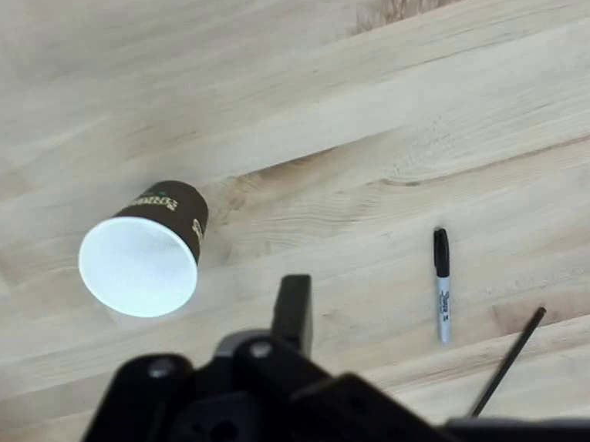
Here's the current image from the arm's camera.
Operator: the depth at the pen at 443,287 (meters)? Answer in a sentence.
Robot: The depth is 0.542 m.
Operator: how far away is the surface at 257,441 from the camera in this shot
Report lengths in meters. Answer in a sentence.
Robot: The surface at 257,441 sits about 0.117 m away.
Operator: What depth would a depth sensor at the camera report for the surface at 206,58 (meters)? Tell me briefly.
Robot: Roughly 0.476 m.
Operator: How far back from the lens is the surface at 363,115 (meters)? Tell me briefly.
Robot: About 0.484 m from the camera.
Operator: I'd like the distance from the camera to the surface at 86,398. Report lengths in meters. Answer in a sentence.
Robot: That's 0.650 m.
Operator: Please give distance of the pen at 443,287 from the surface at 363,115. Report lengths in meters. Answer in a sentence.
Robot: It's about 0.187 m.
Operator: distance from camera to the surface at 585,366 (meters)? Tell me briefly.
Robot: Maybe 0.581 m.
Operator: Measure the straight-line distance from the surface at 585,366 to the surface at 257,441. Report lengths in meters. Tell me briefly.
Robot: Around 0.577 m.
